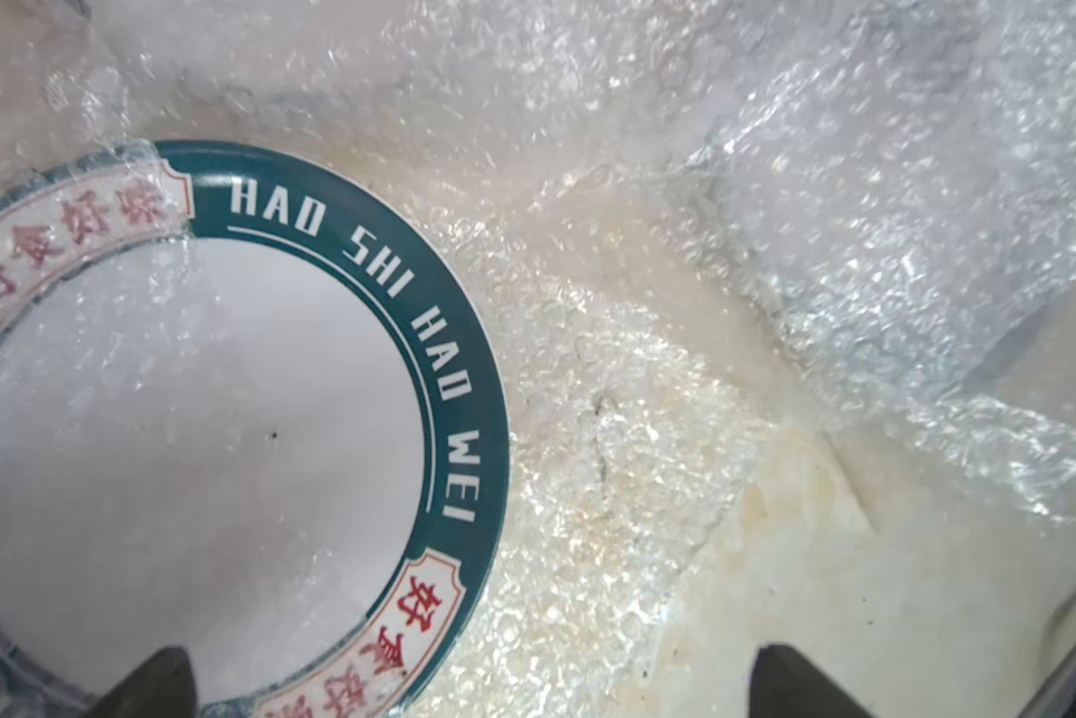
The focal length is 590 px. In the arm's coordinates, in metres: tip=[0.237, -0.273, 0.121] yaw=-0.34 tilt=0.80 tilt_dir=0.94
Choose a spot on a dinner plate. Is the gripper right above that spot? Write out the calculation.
Dinner plate: pixel (183, 445)
Spot straight below the gripper: (375, 607)
Error right in the picture ≈ -0.063 m
Error up in the picture ≈ 0.048 m
Picture right, in the arm's axes = (cos(yaw), sin(yaw)) = (cos(-0.34), sin(-0.34)) = (0.943, -0.333)
Picture up, in the arm's axes = (-sin(yaw), cos(yaw)) = (0.333, 0.943)
Move = error right × picture right + error up × picture up = -0.063 × (0.943, -0.333) + 0.048 × (0.333, 0.943) = (-0.043, 0.066) m
New position = tip + move = (0.237, -0.273) + (-0.043, 0.066) = (0.194, -0.207) m
Length of the move = √((-0.043)² + 0.066²) = 0.079 m
Lined up (within 0.02 m)? 0.079 ≥ 0.02, so no
